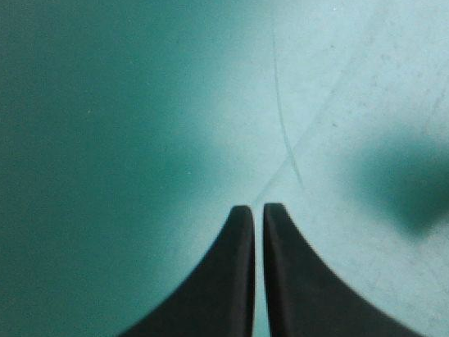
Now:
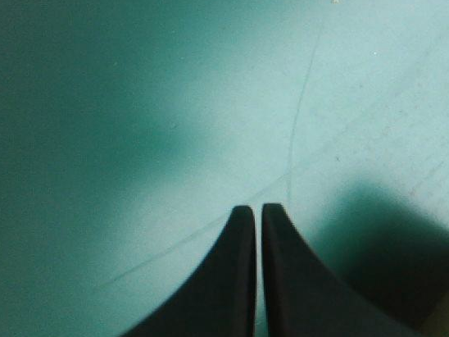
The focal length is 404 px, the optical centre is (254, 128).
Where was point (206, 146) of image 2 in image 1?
[201, 157]
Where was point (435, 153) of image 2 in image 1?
[434, 84]
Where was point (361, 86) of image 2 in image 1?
[333, 46]
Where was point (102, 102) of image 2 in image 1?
[89, 151]
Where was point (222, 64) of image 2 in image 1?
[188, 75]
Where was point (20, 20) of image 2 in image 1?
out of view
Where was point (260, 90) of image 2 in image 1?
[233, 86]
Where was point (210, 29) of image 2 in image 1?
[164, 46]
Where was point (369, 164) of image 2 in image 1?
[368, 119]
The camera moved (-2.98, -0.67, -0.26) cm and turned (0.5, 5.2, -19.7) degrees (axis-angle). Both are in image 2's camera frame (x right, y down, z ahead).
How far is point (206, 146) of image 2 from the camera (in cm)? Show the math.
Same point in image 1: (201, 157)
Lens distortion: small
Without the rotation = (201, 157) rotated by (-0.5, -5.2, 19.7) degrees = (156, 135)
Disparity in x = 156 - 206 = -50 px
Pixels from centre = 156 - 254 = -98 px
Depth = (focal length * move right - pixels from centre * move ahead) / disparity = (404 * (-2.98) - (-98) * (-0.26)) / (-50) = (-1203.92 - 25.48) / (-50) = -1229.4 / (-50) = 24.6 cm
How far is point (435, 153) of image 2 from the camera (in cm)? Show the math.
Same point in image 1: (434, 84)
Lens distortion: small
Without the rotation = (434, 84) rotated by (-0.5, -5.2, 19.7) degrees = (396, 144)
Disparity in x = 396 - 435 = -39 px
Pixels from centre = 396 - 254 = 142 px
Depth = (focal length * move right - pixels from centre * move ahead) / disparity = (404 * (-2.98) - 142 * (-0.26)) / (-39) = (-1203.92 - (-36.92)) / (-39) = -1167 / (-39) = 29.9 cm
